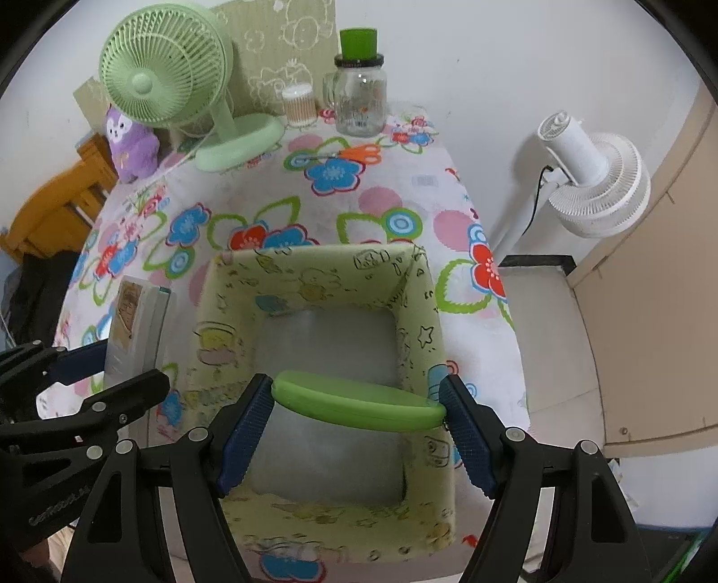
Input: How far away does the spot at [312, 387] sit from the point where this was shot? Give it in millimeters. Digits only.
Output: 101
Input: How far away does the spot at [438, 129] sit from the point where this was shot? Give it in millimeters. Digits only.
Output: 509
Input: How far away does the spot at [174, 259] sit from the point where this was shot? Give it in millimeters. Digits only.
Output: 305
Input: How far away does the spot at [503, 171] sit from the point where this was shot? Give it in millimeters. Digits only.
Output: 609
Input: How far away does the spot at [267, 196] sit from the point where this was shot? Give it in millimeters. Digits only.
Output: 339
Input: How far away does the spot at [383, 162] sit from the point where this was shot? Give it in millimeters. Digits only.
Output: 358
